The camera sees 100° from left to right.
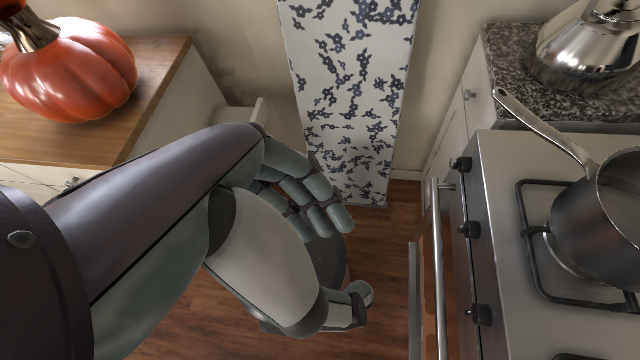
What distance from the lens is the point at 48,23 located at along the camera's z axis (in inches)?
22.71

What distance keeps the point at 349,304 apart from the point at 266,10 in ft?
2.94

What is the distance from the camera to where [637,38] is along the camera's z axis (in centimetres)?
48.8

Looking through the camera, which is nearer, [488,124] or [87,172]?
[488,124]

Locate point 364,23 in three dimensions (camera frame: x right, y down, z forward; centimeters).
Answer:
(11.4, -40.0, 68.9)

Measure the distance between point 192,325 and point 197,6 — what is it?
1341mm

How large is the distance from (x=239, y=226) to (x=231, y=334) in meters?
1.43

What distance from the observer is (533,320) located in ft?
1.35

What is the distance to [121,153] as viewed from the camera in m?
0.63

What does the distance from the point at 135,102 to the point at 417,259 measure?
1.09m

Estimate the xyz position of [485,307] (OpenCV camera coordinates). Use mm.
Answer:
(283, 218, 461)

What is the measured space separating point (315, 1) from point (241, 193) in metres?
0.73

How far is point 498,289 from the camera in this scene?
440mm

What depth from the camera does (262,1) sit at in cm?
78.1

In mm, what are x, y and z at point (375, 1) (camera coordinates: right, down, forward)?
(133, -427, 645)

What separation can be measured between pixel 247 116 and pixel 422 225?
30.52 inches

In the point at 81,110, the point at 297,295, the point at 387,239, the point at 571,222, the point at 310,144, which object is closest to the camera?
the point at 297,295

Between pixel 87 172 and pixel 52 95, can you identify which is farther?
pixel 87 172

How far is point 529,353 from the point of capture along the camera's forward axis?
15.49 inches

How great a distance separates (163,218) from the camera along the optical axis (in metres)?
0.06

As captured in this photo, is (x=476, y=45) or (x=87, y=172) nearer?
(x=87, y=172)

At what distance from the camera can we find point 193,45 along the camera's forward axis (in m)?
0.86

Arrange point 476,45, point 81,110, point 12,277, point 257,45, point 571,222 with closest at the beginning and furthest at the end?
point 12,277, point 571,222, point 81,110, point 476,45, point 257,45
